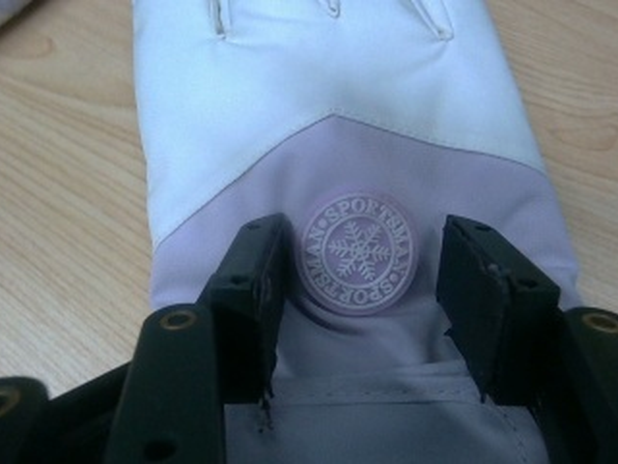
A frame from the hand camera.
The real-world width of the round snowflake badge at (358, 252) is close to 3 centimeters.
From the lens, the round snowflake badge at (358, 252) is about 10 centimeters away.
